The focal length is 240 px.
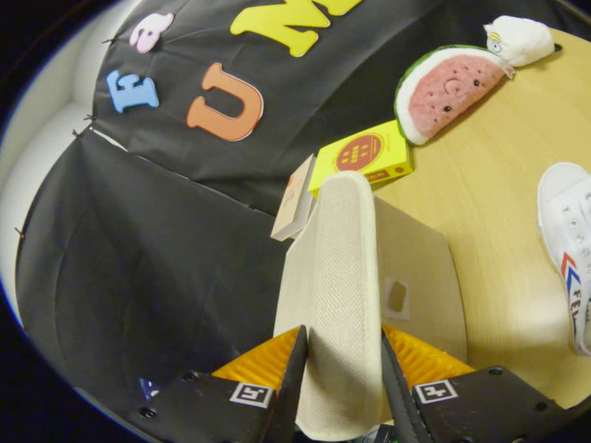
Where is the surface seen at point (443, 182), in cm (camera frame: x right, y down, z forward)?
(25.4, -8.1, 35.1)

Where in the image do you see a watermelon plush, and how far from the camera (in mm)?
(444, 91), 307 mm

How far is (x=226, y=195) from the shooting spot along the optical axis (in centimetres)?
112.3

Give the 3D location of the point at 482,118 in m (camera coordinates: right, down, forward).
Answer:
(0.335, -0.228, 0.298)

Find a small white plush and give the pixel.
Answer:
[518, 40]

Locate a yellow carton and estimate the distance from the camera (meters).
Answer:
[363, 156], 0.507 meters

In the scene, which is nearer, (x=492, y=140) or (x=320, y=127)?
(x=492, y=140)

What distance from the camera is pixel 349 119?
715 mm

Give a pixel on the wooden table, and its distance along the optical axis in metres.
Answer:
(515, 172), 0.218 metres

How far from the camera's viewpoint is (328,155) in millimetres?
604

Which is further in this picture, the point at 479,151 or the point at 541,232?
the point at 479,151

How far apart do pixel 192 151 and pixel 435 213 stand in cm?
101.9

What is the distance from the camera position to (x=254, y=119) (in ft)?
2.629

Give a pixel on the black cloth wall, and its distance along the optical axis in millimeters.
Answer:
[160, 246], 895 millimeters

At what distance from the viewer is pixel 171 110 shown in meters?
0.821

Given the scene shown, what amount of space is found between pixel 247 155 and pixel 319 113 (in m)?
0.364

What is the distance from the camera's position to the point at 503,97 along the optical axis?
0.836 ft

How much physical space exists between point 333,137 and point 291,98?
0.718ft

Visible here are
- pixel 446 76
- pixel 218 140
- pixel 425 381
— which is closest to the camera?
pixel 425 381

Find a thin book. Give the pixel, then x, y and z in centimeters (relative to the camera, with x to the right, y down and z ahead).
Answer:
[294,198], at (-0.5, -7.4, 66.4)

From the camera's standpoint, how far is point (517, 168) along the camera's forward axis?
0.215 metres

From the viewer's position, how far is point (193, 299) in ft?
2.846

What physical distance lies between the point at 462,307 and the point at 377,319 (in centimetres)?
19.5
